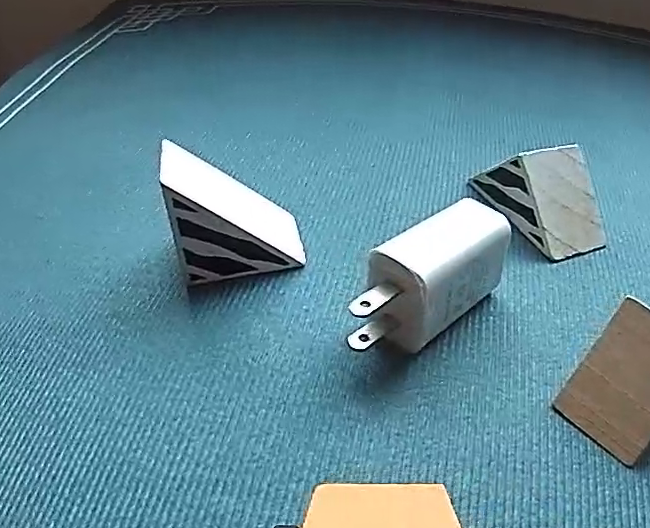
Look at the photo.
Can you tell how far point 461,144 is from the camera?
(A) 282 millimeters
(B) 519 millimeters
(A) 282 millimeters
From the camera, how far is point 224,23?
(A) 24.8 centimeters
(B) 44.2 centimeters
(B) 44.2 centimeters
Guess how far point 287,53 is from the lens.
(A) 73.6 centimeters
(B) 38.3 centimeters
(B) 38.3 centimeters
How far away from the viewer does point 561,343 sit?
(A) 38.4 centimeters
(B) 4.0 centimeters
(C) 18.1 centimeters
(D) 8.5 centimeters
(C) 18.1 centimeters
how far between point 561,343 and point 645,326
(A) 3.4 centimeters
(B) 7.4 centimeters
(A) 3.4 centimeters
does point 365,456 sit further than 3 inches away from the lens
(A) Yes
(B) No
(A) Yes
